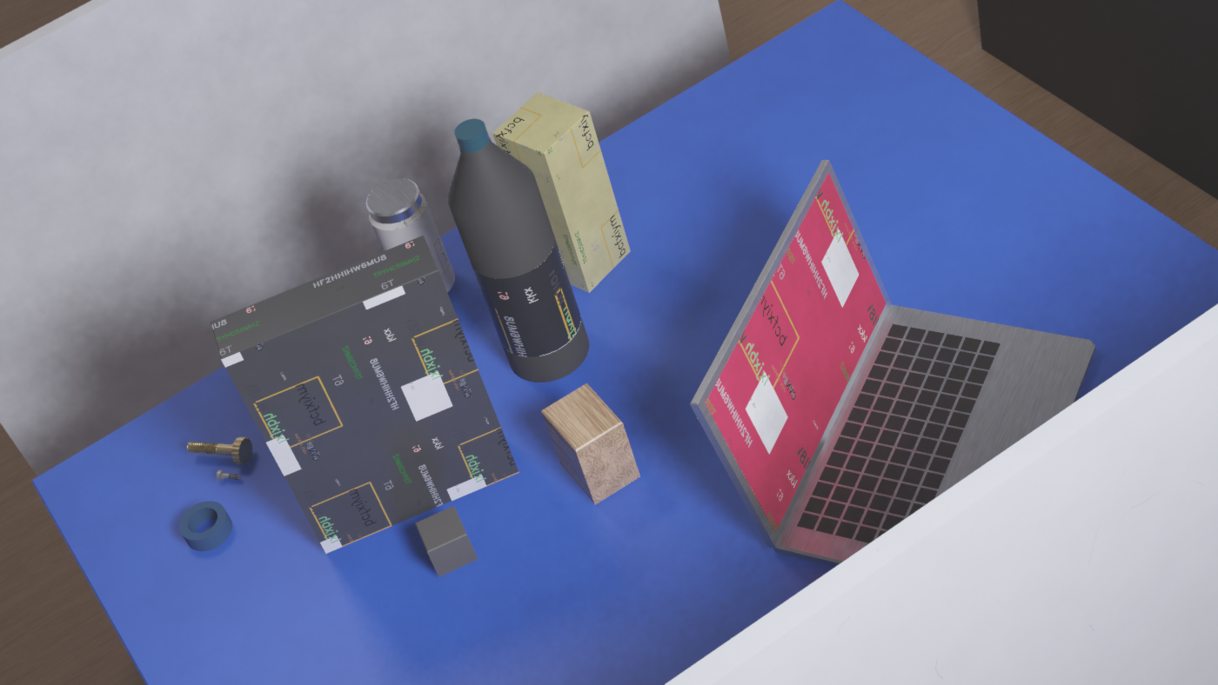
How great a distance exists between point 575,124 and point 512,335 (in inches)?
8.82

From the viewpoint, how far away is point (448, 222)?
2598mm

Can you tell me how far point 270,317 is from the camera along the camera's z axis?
5.536ft

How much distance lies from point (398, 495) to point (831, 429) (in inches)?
16.81

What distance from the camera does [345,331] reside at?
1.69m

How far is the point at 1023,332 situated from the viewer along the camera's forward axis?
6.071ft

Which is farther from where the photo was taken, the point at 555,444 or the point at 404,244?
the point at 555,444

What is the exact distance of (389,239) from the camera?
2011 millimetres

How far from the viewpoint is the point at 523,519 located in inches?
72.55

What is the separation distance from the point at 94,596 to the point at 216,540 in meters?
0.96

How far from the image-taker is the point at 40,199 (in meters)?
2.24

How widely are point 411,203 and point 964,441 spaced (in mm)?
631

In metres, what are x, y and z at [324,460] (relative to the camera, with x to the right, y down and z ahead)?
(-0.269, 0.111, 1.785)

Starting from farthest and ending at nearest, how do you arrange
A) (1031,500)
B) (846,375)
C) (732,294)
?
1. (732,294)
2. (846,375)
3. (1031,500)

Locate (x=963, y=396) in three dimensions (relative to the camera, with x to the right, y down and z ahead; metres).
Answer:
(0.340, 0.052, 1.811)

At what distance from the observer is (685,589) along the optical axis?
174.2cm

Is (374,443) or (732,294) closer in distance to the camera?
(374,443)
